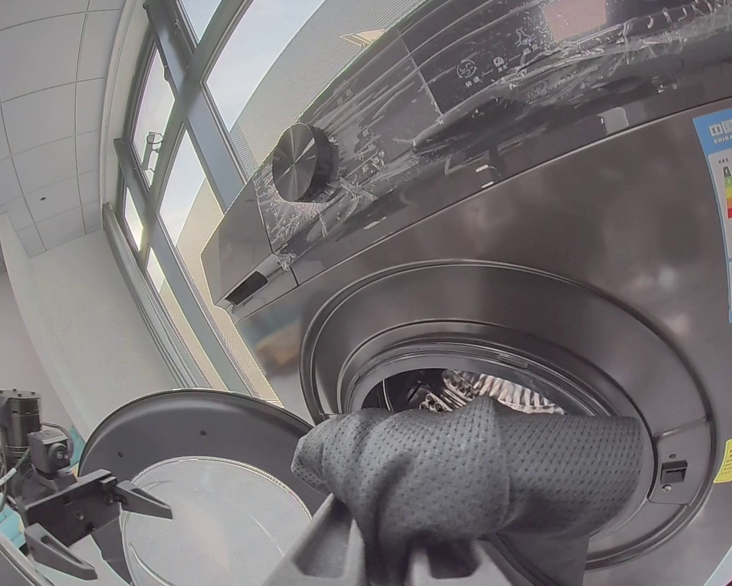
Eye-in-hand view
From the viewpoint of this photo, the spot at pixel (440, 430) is 7.2 centimeters away.
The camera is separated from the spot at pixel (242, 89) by 115.8 centimeters.
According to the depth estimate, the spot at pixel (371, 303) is 24.5 centimeters from the camera.
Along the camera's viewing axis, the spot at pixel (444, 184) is 16.0 centimeters out.
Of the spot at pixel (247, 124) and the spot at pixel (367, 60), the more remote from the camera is the spot at pixel (247, 124).
